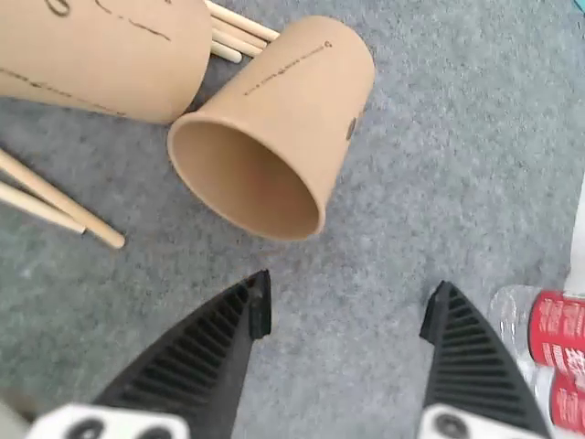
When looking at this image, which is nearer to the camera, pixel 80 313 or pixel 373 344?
pixel 80 313

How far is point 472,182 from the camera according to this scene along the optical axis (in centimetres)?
32.3

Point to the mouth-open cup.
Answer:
[275, 128]

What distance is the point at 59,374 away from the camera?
0.544ft

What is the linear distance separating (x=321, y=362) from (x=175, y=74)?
0.182 metres

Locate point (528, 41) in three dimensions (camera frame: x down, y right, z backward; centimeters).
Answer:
(-15.3, 20.8, -36.1)

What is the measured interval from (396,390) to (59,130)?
0.828 ft

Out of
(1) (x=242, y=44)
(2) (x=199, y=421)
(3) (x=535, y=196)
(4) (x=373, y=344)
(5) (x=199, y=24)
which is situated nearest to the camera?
(2) (x=199, y=421)

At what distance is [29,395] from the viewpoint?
159mm

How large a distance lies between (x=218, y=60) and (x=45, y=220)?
4.29 inches

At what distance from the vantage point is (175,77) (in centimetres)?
14.0

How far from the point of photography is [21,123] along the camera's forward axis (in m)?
0.158

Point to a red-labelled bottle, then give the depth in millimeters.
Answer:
(548, 339), 257 millimeters

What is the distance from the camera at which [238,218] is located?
0.189 m

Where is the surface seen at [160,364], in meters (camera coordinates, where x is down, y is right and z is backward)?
(0.032, -0.028, -0.091)

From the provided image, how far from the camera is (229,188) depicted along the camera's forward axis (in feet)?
0.630

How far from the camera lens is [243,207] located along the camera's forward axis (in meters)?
0.192

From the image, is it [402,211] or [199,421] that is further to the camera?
[402,211]

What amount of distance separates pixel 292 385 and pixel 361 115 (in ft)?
0.547
